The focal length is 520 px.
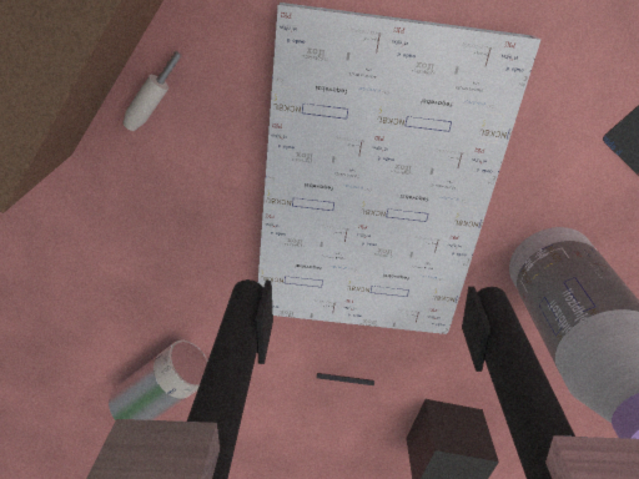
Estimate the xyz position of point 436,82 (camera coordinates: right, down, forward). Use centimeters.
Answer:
(5.4, -7.3, 24.4)

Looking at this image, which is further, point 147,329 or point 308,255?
point 147,329

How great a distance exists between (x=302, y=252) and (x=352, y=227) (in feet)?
0.104

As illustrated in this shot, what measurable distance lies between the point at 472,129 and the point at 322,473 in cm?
28.9

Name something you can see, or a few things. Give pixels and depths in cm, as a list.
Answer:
- plug [150,95]: 25.0 cm
- bottle [583,322]: 23.1 cm
- book [382,162]: 26.4 cm
- battery [160,383]: 31.8 cm
- block [451,443]: 33.4 cm

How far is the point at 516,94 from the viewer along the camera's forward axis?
24.5 centimetres

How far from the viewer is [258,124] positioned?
266 mm

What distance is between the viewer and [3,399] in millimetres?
373

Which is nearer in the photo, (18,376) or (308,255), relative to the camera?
(308,255)

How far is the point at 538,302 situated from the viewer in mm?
263

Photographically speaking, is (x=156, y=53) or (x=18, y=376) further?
(x=18, y=376)

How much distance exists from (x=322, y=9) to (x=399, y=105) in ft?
0.184

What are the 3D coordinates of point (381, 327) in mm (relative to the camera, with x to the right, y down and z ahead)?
(39, 56, 332)

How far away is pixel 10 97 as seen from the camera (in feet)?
0.632

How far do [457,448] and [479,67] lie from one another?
0.757 ft

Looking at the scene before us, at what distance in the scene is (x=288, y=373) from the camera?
35.4 cm

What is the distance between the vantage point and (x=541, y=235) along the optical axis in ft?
0.953

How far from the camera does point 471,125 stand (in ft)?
0.831
